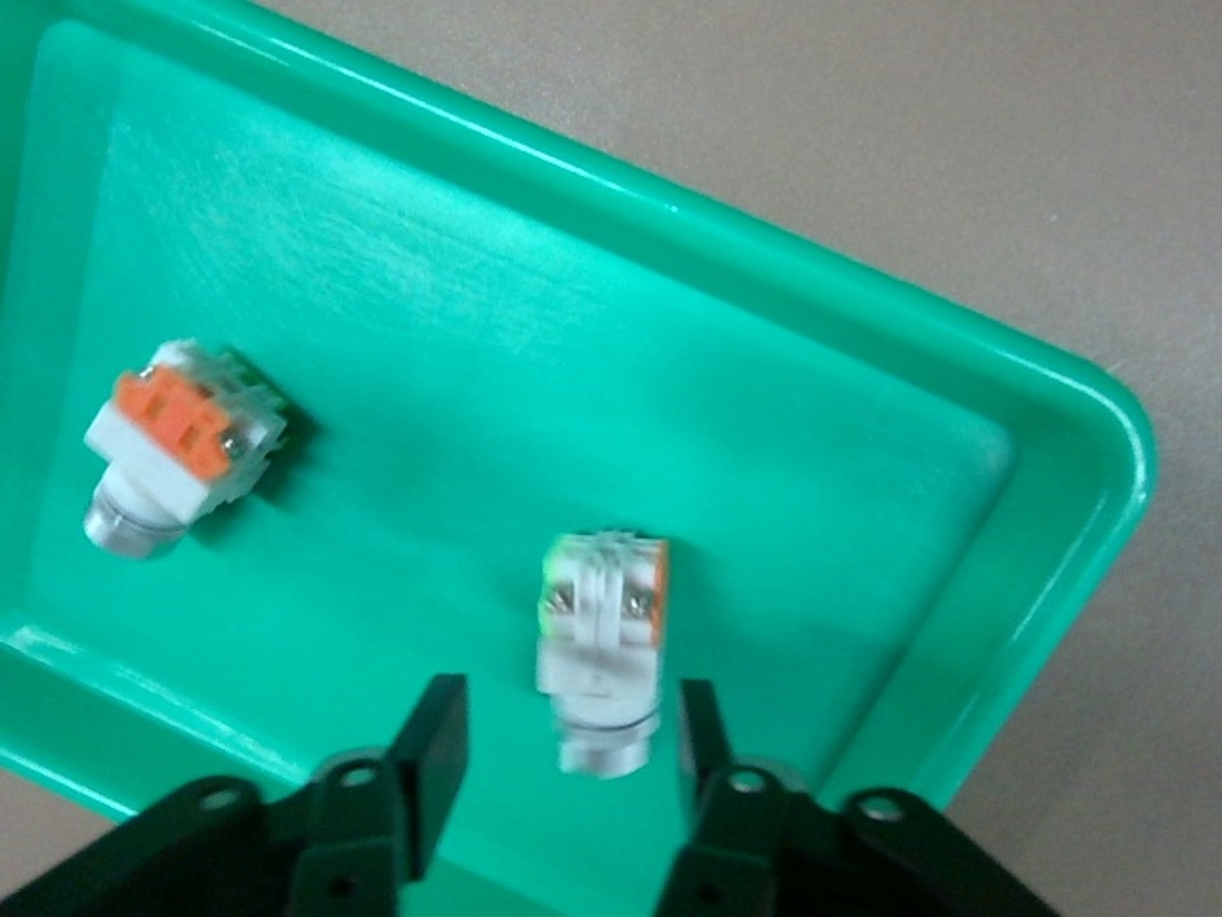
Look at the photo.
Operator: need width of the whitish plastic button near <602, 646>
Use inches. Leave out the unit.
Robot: 1.3
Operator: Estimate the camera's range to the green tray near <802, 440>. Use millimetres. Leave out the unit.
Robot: 204
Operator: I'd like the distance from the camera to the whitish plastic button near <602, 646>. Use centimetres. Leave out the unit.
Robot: 19.3
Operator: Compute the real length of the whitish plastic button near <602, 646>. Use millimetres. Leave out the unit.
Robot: 67
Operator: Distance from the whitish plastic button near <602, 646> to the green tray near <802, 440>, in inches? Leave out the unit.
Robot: 3.1
